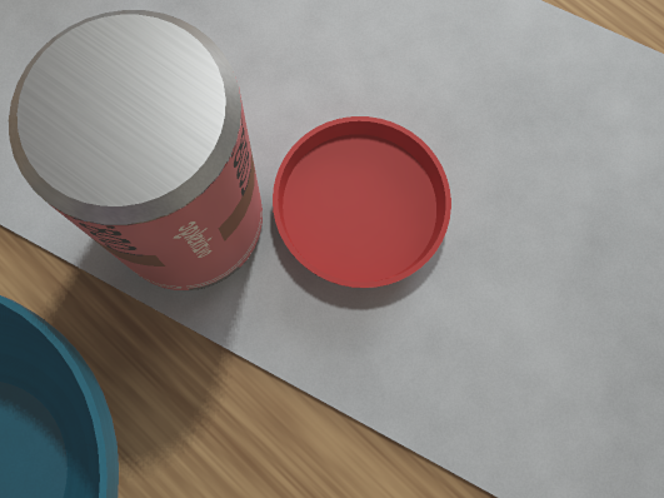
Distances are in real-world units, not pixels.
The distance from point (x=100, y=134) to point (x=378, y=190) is 150 mm.
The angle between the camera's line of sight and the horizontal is 77°.
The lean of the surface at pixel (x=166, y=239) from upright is 0°.
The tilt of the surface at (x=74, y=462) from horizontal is 39°.
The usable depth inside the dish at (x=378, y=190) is 11 mm.
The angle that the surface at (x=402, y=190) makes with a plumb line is 90°.
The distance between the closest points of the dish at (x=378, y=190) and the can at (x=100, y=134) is 5 mm.
